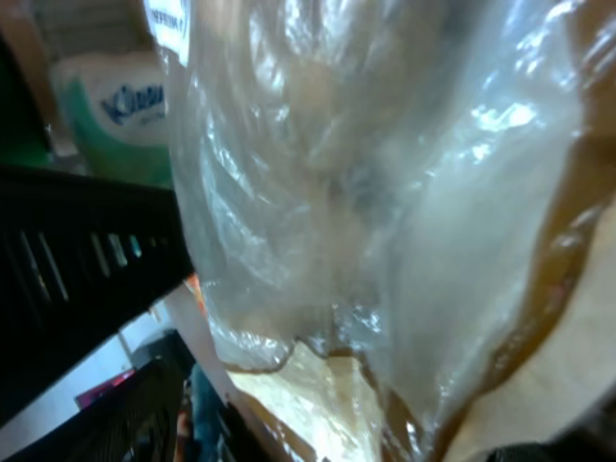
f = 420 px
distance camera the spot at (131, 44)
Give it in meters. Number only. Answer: 0.164
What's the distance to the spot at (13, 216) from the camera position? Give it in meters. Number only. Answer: 0.098
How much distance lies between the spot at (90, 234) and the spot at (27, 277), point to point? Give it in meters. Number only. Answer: 0.017
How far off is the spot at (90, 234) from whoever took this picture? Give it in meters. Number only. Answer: 0.106
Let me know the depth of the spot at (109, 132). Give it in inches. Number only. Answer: 5.0
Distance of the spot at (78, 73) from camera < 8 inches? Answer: Yep.
